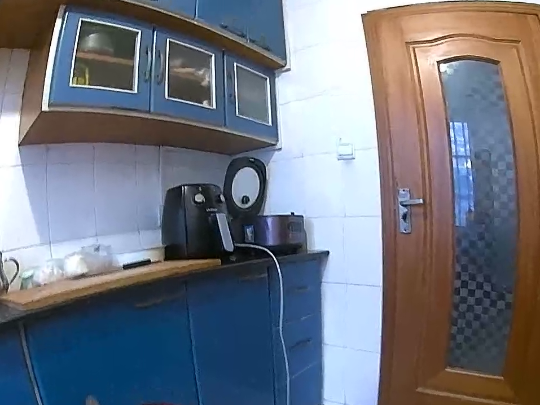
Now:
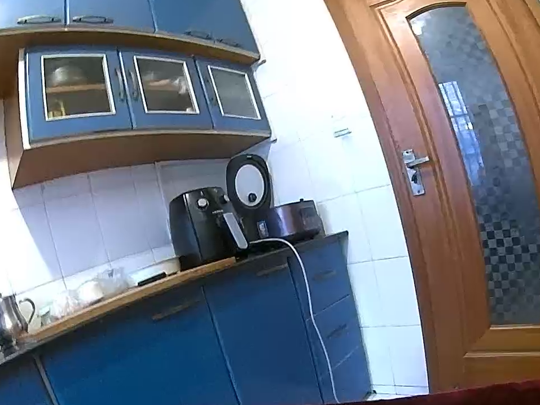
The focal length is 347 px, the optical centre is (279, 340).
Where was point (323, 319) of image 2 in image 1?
[289, 331]
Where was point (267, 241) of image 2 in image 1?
[251, 247]
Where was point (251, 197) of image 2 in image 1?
[244, 199]
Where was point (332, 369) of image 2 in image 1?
[289, 380]
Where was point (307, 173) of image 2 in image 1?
[302, 187]
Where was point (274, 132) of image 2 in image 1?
[281, 140]
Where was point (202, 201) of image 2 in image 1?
[199, 197]
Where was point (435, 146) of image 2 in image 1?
[431, 190]
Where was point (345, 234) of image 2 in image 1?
[325, 253]
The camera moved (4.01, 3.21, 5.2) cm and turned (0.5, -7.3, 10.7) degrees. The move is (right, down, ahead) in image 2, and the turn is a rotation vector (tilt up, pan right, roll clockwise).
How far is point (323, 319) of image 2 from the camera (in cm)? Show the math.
Match in image 1: (289, 331)
Lens distortion: small
With the camera's turn undone = (289, 331) rotated by (-0.5, 7.3, -10.7) degrees = (332, 328)
Shift in x = 332 - 323 = 9 px, too small to triangulate
Depth: about 134.2 cm
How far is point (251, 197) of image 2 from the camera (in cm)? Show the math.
Match in image 1: (244, 199)
Lens distortion: too large to triangulate
Depth: about 147.1 cm
